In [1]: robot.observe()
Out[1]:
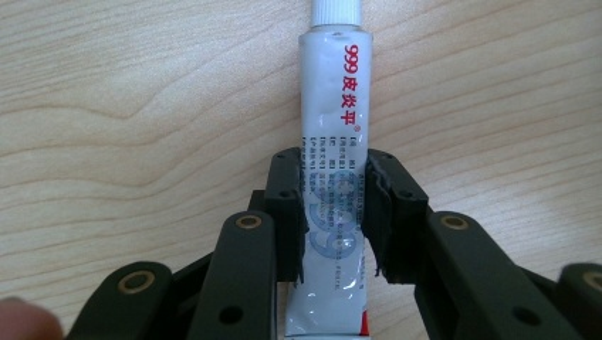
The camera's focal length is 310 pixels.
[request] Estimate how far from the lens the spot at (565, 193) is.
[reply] The range from the camera to the spot at (565, 193) is 11.0 centimetres.
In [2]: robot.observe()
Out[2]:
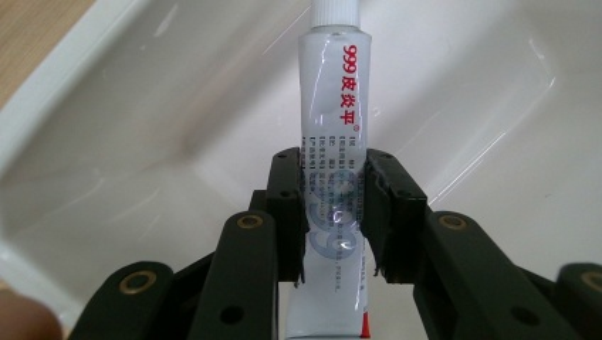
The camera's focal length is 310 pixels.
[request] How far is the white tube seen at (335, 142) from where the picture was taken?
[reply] The camera is separated from the white tube seen at (335, 142) by 9.7 centimetres.
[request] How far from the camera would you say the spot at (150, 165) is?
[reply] The spot at (150, 165) appears at a camera distance of 18.9 centimetres.
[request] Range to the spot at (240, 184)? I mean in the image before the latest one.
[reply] Seen from the camera, the spot at (240, 184) lies at a depth of 11.0 centimetres.
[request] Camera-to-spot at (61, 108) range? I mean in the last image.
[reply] The picture puts the spot at (61, 108) at a depth of 6.9 centimetres.
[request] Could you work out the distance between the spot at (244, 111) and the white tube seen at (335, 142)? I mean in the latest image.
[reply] Between the spot at (244, 111) and the white tube seen at (335, 142), the distance is 10.8 centimetres.
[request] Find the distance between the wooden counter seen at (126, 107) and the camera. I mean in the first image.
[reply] Measured from the camera, the wooden counter seen at (126, 107) is 10.4 centimetres away.
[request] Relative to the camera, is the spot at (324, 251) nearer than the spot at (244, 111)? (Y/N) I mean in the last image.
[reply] Y
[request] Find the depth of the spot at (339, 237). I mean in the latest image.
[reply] The estimated depth of the spot at (339, 237) from the camera is 10.3 centimetres.
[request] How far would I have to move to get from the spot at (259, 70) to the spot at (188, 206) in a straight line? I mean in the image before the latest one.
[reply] Measured point to point, the spot at (259, 70) and the spot at (188, 206) are 5.5 centimetres apart.
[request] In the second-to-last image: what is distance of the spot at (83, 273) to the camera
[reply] The depth of the spot at (83, 273) is 11.8 centimetres.
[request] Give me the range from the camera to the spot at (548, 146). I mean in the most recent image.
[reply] The depth at the spot at (548, 146) is 18.6 centimetres.
